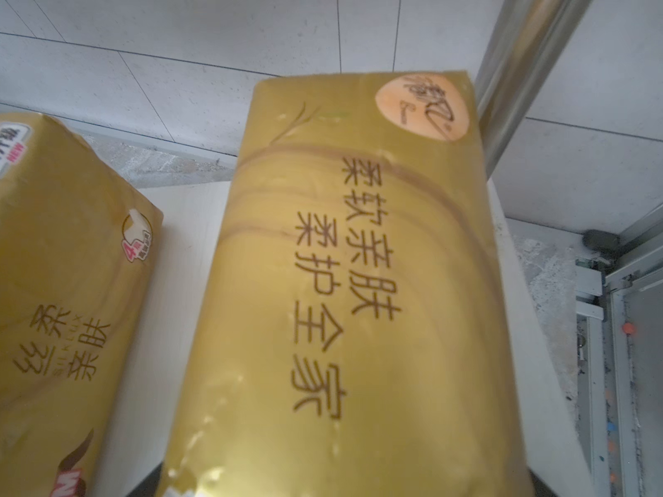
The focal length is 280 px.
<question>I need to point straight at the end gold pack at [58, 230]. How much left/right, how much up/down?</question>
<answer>left by 11.0 cm, up by 5.0 cm</answer>
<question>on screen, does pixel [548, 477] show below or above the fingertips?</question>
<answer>below</answer>
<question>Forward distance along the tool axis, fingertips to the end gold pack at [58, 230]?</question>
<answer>3.7 cm</answer>
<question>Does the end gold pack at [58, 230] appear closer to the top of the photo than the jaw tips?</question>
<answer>yes</answer>
